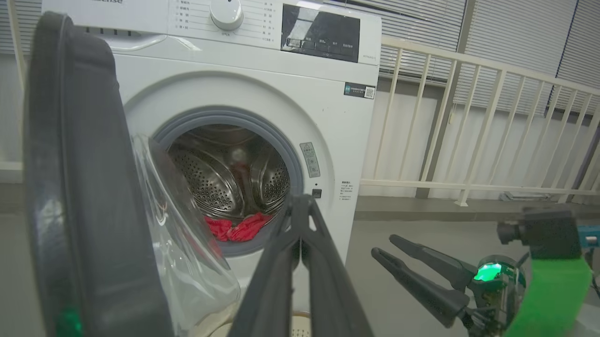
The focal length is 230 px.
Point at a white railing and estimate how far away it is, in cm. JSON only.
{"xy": [540, 181], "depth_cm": 188.4}
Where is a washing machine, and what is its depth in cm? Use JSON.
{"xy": [246, 74], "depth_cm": 41.3}
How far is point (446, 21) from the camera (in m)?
1.370
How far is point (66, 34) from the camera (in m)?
0.113
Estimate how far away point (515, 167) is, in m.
1.802
